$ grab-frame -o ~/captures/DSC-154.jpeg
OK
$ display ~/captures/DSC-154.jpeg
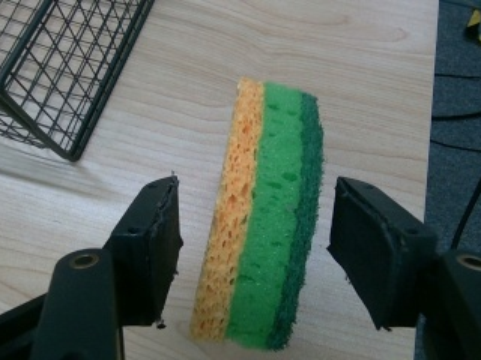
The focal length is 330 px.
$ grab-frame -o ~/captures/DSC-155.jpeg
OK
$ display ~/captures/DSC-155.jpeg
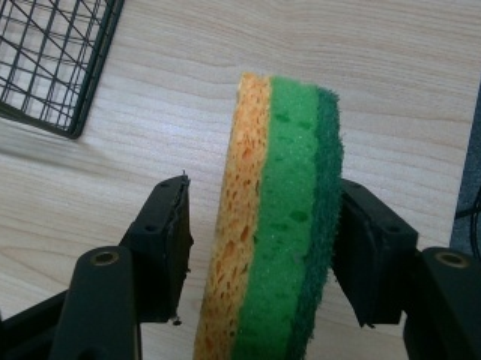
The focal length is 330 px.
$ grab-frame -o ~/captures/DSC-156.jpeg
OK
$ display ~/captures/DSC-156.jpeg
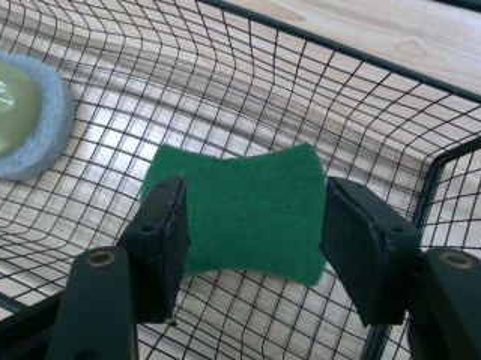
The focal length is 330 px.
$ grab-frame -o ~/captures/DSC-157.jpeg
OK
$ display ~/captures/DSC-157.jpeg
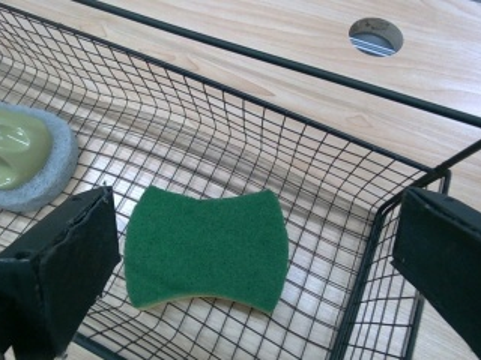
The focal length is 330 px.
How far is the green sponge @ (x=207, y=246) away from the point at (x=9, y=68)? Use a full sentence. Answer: Measured in 3D, the distance from the green sponge @ (x=207, y=246) to the point at (x=9, y=68) is 25 centimeters.
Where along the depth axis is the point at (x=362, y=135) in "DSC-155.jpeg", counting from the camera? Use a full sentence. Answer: The depth at the point at (x=362, y=135) in "DSC-155.jpeg" is 17 centimeters.
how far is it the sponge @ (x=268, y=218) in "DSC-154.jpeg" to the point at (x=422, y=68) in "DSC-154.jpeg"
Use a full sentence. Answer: The point at (x=422, y=68) in "DSC-154.jpeg" lies at a distance from the sponge @ (x=268, y=218) in "DSC-154.jpeg" of about 20 centimeters.
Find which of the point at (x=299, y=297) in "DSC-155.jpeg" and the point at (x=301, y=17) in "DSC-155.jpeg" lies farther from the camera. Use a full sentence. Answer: Seen from the camera, of the point at (x=299, y=297) in "DSC-155.jpeg" and the point at (x=301, y=17) in "DSC-155.jpeg" the further one is the point at (x=301, y=17) in "DSC-155.jpeg".
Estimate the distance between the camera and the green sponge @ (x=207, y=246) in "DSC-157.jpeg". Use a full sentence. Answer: Along the camera's viewing axis, the green sponge @ (x=207, y=246) in "DSC-157.jpeg" is 20 centimeters out.
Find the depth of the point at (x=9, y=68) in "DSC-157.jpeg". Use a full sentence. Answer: Looking through the camera, the point at (x=9, y=68) in "DSC-157.jpeg" is about 28 centimeters away.
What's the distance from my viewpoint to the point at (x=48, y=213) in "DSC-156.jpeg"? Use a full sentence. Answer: The depth of the point at (x=48, y=213) in "DSC-156.jpeg" is 20 centimeters.
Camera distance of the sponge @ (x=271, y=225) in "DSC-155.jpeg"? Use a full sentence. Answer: The distance from the camera to the sponge @ (x=271, y=225) in "DSC-155.jpeg" is 7 centimeters.
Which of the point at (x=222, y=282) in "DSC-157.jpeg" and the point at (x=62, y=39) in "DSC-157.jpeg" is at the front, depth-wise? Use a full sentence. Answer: Looking at the point at (x=222, y=282) in "DSC-157.jpeg" and the point at (x=62, y=39) in "DSC-157.jpeg", the camera sits closer to the point at (x=222, y=282) in "DSC-157.jpeg".
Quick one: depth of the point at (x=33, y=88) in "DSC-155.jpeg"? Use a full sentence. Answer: The picture puts the point at (x=33, y=88) in "DSC-155.jpeg" at a depth of 18 centimeters.
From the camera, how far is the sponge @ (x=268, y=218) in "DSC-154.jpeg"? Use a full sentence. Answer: The sponge @ (x=268, y=218) in "DSC-154.jpeg" is at a depth of 8 centimeters.
